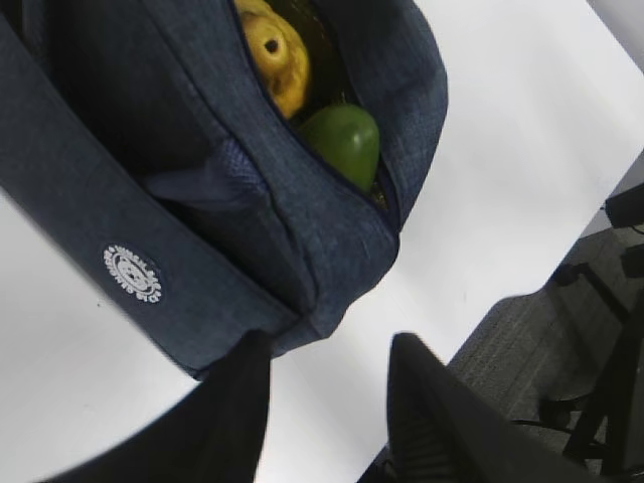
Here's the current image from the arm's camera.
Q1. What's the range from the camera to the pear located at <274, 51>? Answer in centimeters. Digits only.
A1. 21.1

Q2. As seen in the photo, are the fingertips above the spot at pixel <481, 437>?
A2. yes

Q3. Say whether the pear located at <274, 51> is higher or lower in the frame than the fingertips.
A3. higher

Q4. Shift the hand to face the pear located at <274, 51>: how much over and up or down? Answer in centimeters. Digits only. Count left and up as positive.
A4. (2.4, 6.6)

